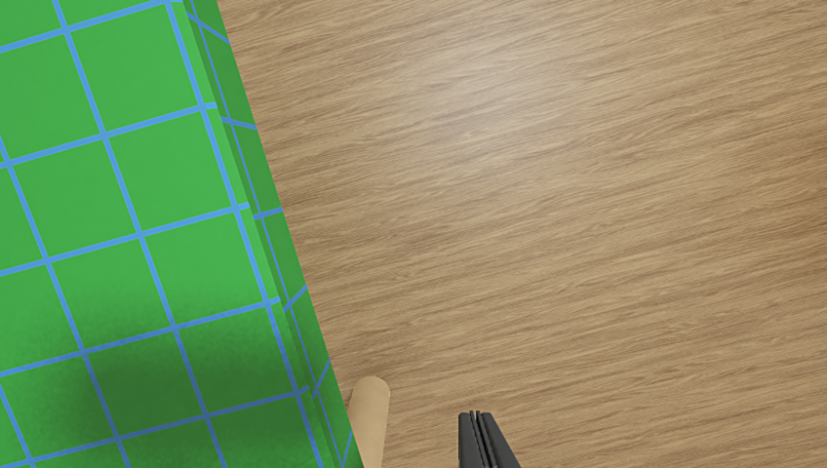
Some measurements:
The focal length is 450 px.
### How far do I need to slide sideways to line up with pixel [60, 97]?
The side offset from the fingertips to pixel [60, 97] works out to 4.1 in left.

### Can you confirm pixel [69, 465] lies to the right of the end effector? Write 1 for yes and 0 for no.
0

### In the left-right direction, how far is pixel [128, 404] from the fingers?
The horizontal offset in the image from the tool tip to pixel [128, 404] is 3.7 in left.

### Distance the end effector must still advance to draw even with pixel [128, 404]?
The approach-axis offset between the TCP and pixel [128, 404] is 0.4 in.

### How much farther forward along the gripper's axis is pixel [60, 97] than the fingertips?
The remaining forward travel before the fingers are even with pixel [60, 97] is 0.3 in.

### Range to pixel [69, 465]?
In this image, the depth of pixel [69, 465] is roughly 5.0 in.

